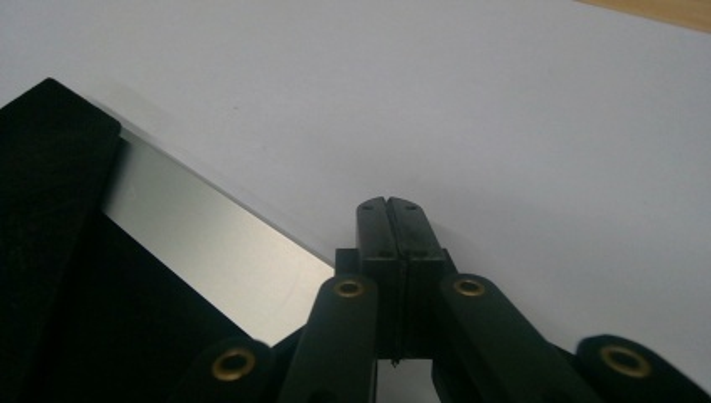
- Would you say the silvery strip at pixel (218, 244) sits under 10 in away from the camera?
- Yes
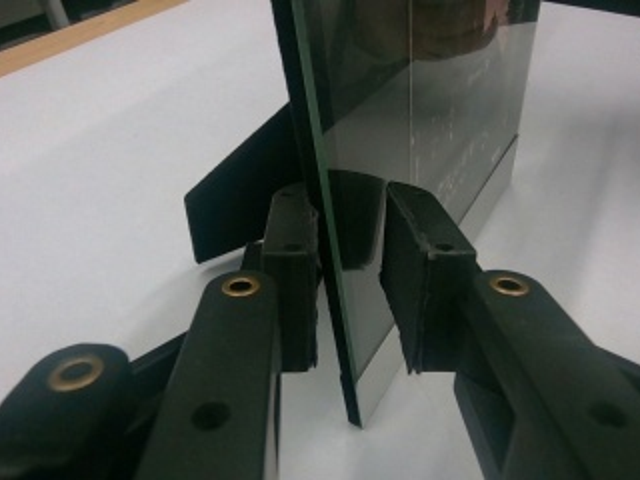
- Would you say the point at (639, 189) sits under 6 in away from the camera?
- No
